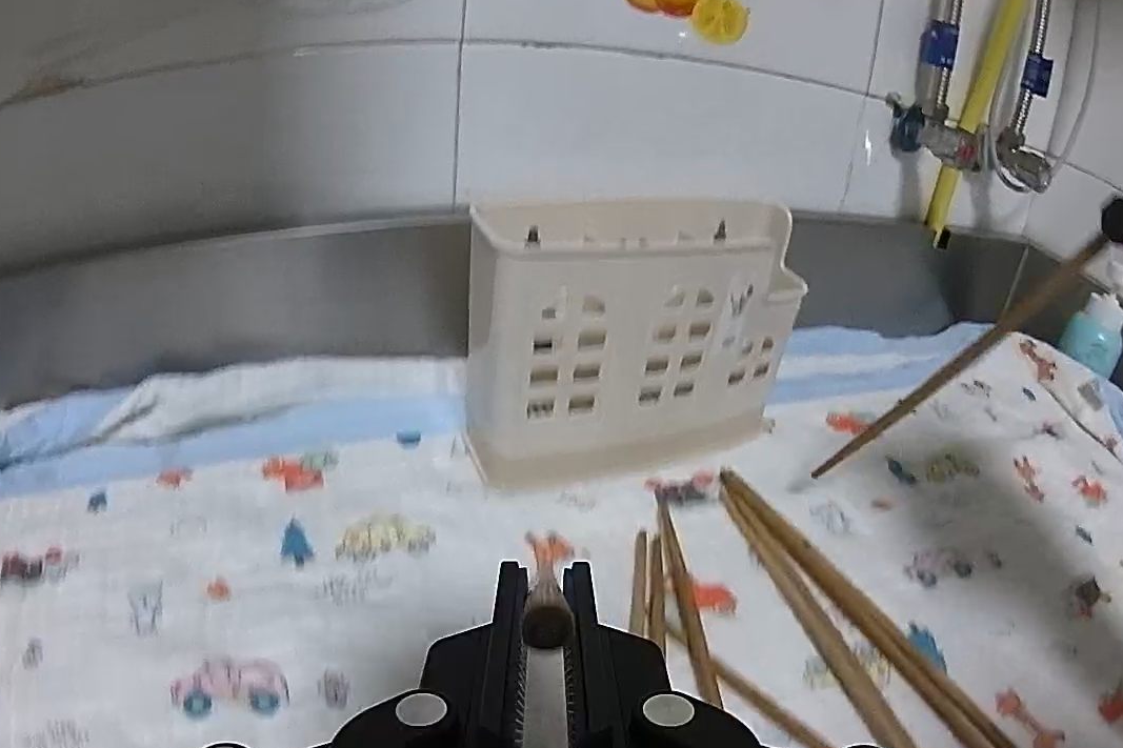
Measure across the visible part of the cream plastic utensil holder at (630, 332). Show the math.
True span ≈ 15.3 cm
Edges: (631, 200), (640, 467)
Span in pixels = √((640 − 631)² + (467 − 200)²) = 267 px
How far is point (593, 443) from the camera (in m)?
0.355
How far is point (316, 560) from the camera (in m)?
0.301
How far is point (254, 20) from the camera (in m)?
0.292
